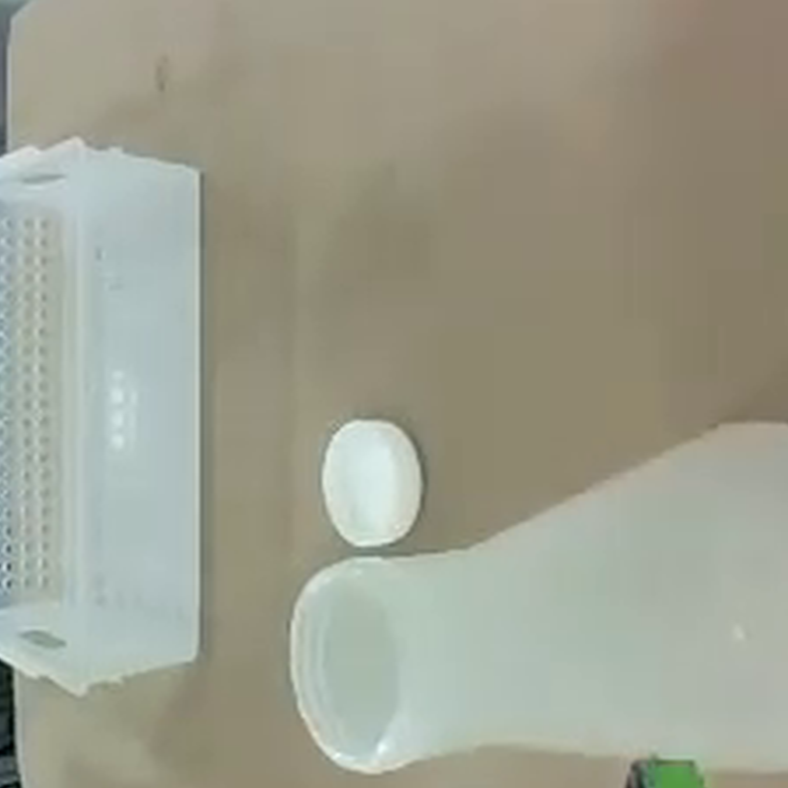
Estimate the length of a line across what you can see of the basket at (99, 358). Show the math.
Actual size ≈ 28.1 cm
Edges: (75, 141), (75, 691)
Size in pixels = 691 - 141 = 550 px
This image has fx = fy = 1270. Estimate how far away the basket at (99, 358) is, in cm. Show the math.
Distance = focal length × actual size / size in pixels = 1270 × 28.1 / 550 = 64.9 cm
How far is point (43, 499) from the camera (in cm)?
82.4
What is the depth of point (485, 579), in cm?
27.5
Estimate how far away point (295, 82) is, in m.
0.579
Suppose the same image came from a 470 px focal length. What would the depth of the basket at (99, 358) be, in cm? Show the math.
Distance = focal length × actual size / size in pixels = 470 × 28.1 / 550 = 24.0 cm
